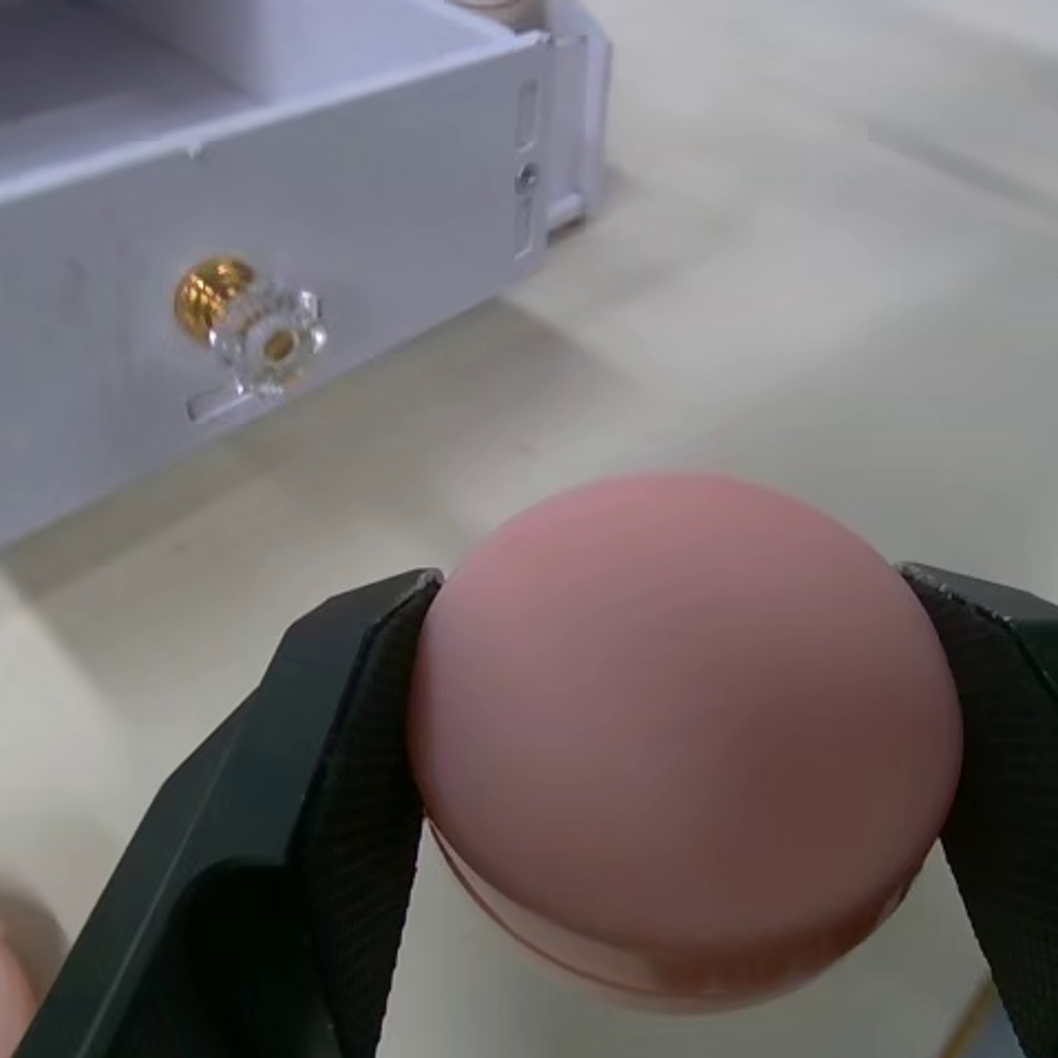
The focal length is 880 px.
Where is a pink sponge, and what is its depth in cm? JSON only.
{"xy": [685, 729], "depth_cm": 7.3}
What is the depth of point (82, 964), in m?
0.06
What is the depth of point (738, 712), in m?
0.07
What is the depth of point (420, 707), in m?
0.08
